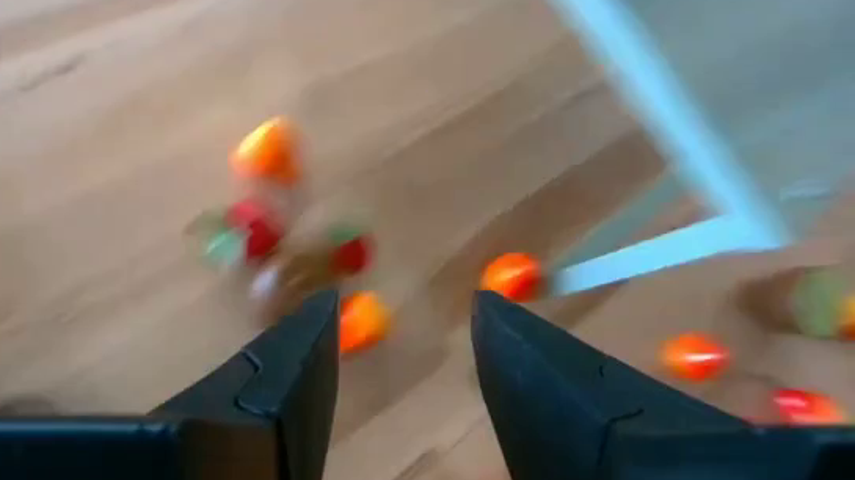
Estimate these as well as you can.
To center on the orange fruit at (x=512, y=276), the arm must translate right.
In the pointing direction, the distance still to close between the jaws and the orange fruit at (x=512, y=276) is 17.4 cm.
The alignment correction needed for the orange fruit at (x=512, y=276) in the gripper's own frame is 8.1 cm to the right and 7.5 cm down.
